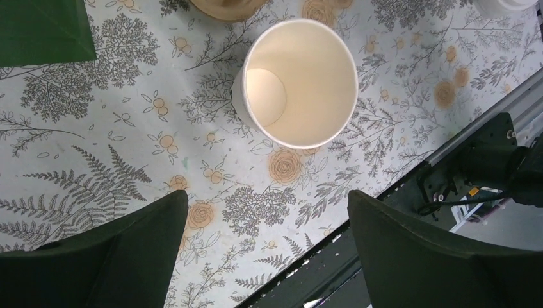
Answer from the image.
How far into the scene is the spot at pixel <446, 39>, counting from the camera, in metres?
0.377 metres

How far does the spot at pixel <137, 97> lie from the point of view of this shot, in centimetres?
25.4 centimetres

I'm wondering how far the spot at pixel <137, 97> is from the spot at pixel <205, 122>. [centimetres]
6.5 centimetres

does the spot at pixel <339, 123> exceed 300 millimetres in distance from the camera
No

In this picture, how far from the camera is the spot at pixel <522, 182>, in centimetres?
31.6 centimetres

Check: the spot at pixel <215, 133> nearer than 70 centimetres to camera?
Yes

